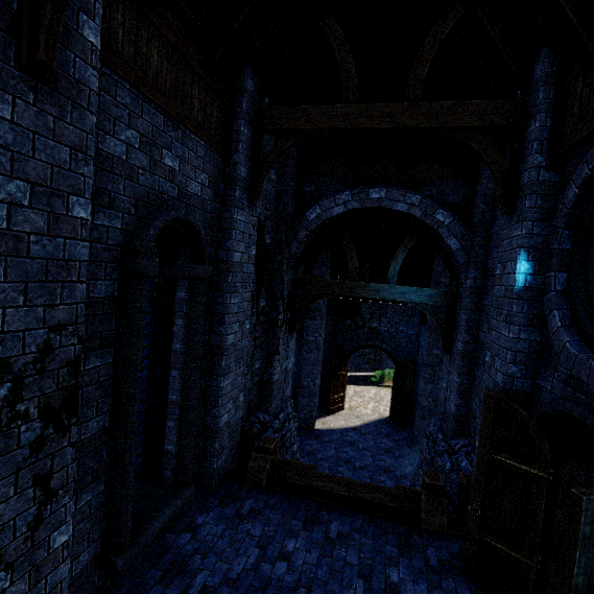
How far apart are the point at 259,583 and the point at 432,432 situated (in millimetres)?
5963

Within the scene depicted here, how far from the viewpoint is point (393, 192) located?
8018 millimetres

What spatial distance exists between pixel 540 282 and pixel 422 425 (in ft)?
36.2

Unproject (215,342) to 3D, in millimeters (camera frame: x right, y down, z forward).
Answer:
(-1436, 807, 5984)

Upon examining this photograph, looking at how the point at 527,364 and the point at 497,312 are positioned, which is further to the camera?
the point at 497,312

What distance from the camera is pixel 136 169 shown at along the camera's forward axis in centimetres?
390

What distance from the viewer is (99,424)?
3.80m

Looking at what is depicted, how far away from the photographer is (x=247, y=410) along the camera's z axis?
8090 mm

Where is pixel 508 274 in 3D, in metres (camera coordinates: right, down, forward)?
(3.24, -0.36, 5.00)

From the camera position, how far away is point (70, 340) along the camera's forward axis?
9.89ft

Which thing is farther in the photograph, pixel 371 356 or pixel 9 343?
pixel 371 356

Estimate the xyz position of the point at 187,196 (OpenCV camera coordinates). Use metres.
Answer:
(-1.58, -1.46, 4.88)

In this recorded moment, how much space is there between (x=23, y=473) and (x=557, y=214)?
626 centimetres

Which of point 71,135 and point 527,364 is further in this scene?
point 527,364

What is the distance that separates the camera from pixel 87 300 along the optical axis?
347 cm

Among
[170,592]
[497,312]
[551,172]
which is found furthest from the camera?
[497,312]

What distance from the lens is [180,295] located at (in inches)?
200

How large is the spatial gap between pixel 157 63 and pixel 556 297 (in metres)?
5.69

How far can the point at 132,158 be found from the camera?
3.82m

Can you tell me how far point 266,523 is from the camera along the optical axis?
5.43m

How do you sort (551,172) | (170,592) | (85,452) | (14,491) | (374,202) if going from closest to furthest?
(14,491) < (85,452) < (170,592) < (551,172) < (374,202)

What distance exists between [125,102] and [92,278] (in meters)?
1.93

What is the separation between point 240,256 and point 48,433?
12.8 ft
